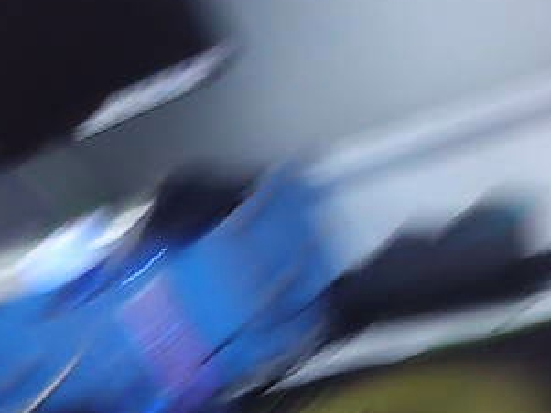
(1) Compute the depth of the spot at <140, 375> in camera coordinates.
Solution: 64.4 centimeters or so.
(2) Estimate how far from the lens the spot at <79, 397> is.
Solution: The camera is 63.4 centimeters from the spot at <79, 397>.
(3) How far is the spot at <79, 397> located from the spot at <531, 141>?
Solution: That's roughly 41.6 centimeters.
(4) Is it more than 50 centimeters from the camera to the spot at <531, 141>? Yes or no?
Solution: yes
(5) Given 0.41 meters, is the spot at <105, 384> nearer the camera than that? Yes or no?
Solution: no
